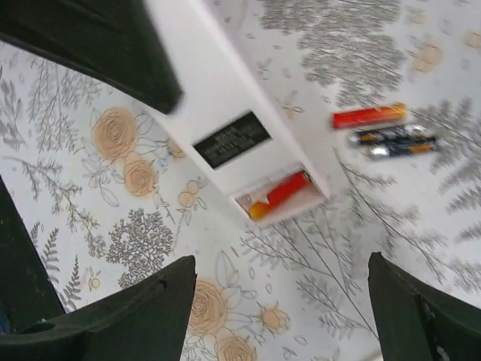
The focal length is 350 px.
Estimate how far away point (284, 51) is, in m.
0.234
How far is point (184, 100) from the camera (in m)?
0.156
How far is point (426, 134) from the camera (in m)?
0.211
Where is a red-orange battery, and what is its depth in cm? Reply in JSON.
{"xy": [383, 114], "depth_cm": 20.9}
